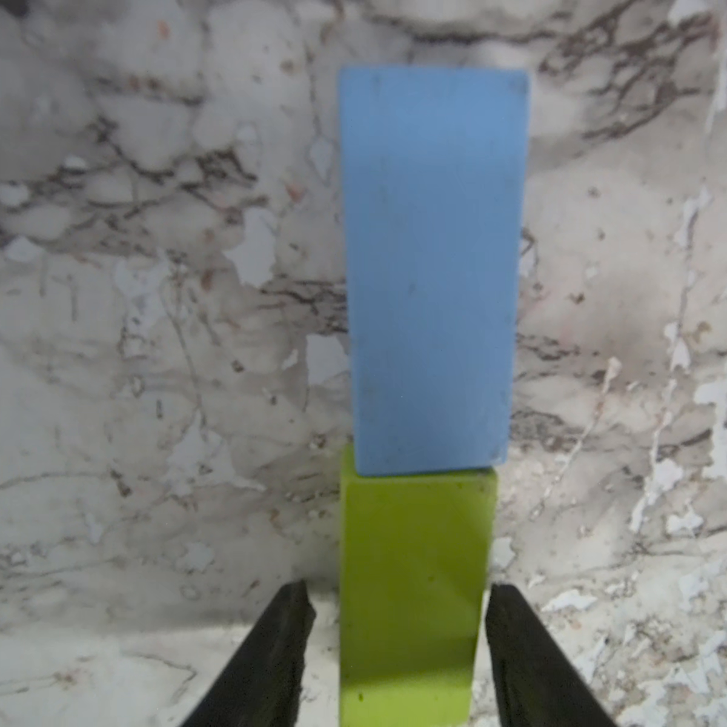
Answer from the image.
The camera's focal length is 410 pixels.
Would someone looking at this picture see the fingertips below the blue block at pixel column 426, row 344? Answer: yes
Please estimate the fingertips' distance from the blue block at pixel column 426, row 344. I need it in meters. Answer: 0.061
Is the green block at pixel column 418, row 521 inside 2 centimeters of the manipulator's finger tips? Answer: no
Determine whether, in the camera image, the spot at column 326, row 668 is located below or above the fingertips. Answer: below
